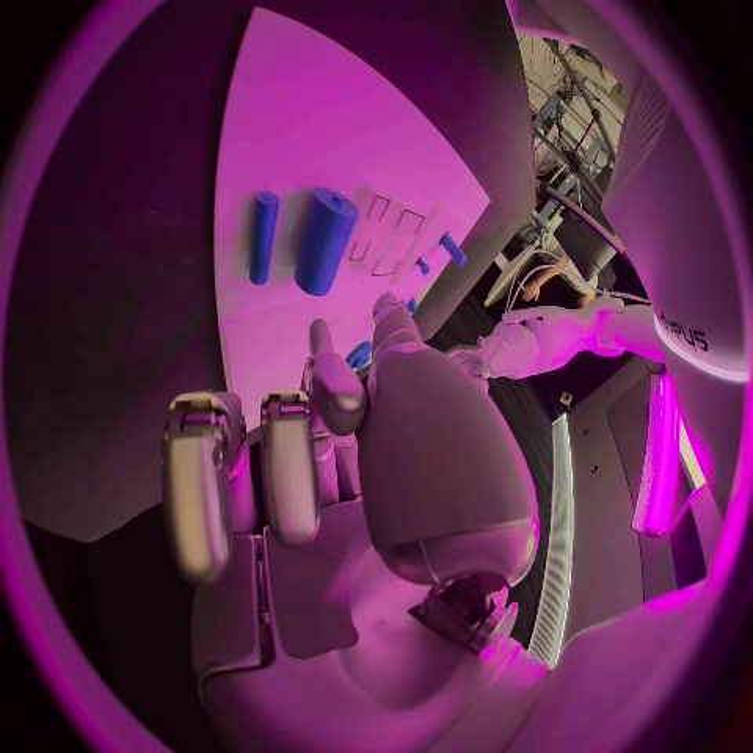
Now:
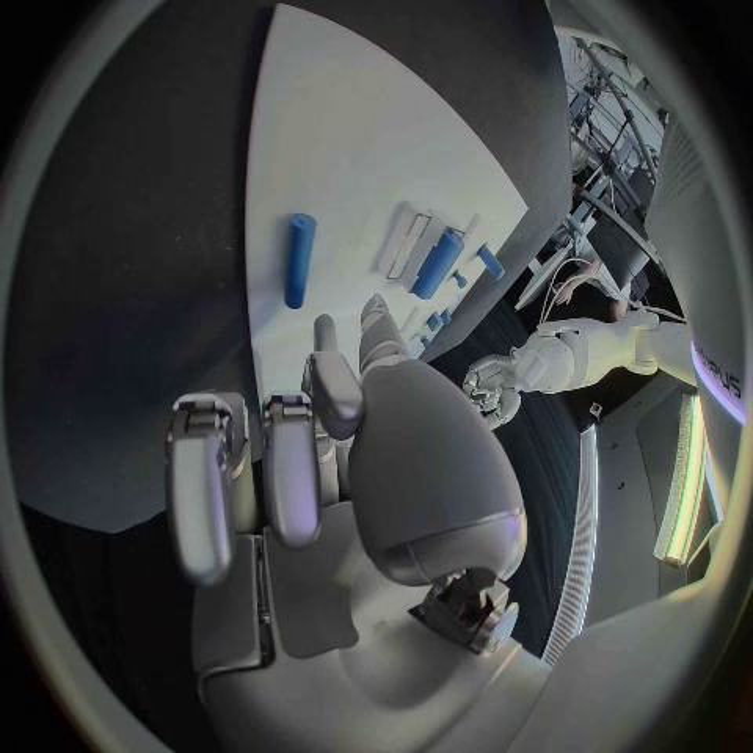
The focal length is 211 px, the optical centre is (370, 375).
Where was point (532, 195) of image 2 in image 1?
[494, 187]
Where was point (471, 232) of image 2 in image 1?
[432, 220]
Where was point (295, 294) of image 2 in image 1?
[259, 269]
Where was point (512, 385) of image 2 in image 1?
[479, 372]
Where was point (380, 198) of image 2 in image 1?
[342, 182]
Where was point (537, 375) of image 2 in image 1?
[502, 360]
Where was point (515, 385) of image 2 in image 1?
[482, 372]
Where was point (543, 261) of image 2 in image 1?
[510, 258]
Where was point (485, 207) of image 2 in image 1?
[446, 196]
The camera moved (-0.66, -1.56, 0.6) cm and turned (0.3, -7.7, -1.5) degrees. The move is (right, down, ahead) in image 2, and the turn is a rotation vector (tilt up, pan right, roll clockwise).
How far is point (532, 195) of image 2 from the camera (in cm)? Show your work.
Match in image 1: (494, 187)
Lens distortion: too large to triangulate
Depth by eye ≈ 22.5 cm
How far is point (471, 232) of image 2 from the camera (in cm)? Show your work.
Match in image 1: (432, 220)
Lens distortion: too large to triangulate
Depth by eye ≈ 21.1 cm
